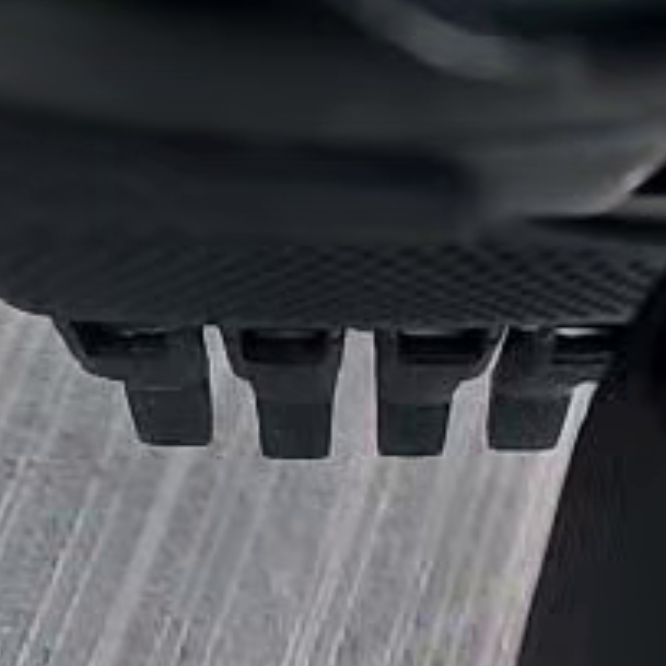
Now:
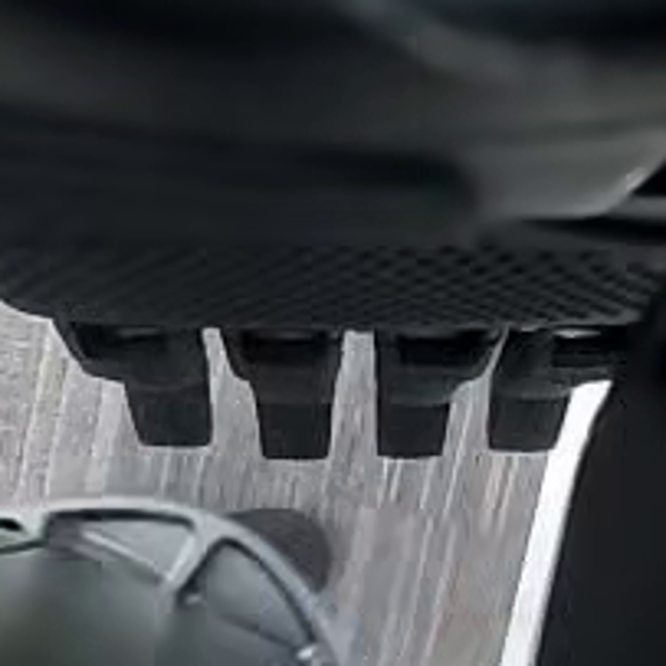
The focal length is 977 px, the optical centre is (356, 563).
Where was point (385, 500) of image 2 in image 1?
out of view
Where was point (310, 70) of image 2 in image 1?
on the gripper
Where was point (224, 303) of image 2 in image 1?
on the gripper
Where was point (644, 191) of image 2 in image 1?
on the gripper
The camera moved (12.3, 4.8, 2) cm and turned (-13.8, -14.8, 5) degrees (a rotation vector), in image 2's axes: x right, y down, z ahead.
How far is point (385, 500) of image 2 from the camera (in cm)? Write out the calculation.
Match in image 1: out of view, so can't triangulate
Estimated depth ≈ 60.2 cm
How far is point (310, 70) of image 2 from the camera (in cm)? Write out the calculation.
Match in image 1: it moves with the camera, so can't triangulate
Estimated depth ≈ 4.7 cm
